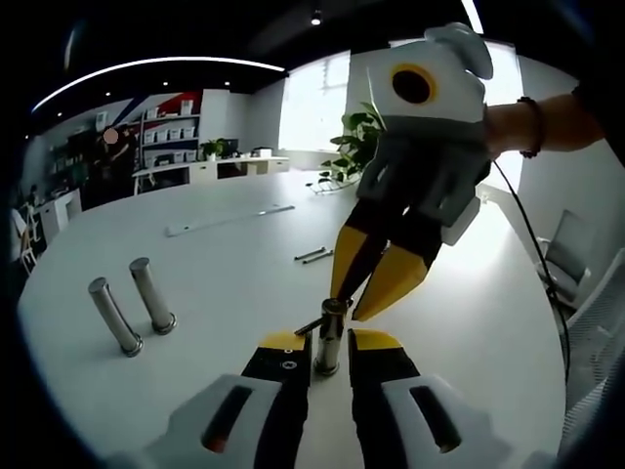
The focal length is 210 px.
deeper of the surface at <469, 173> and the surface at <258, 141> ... the surface at <258, 141>
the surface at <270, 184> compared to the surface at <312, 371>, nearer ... the surface at <312, 371>
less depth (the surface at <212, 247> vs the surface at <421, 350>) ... the surface at <421, 350>
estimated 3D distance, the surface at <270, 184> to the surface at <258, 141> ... 479 cm
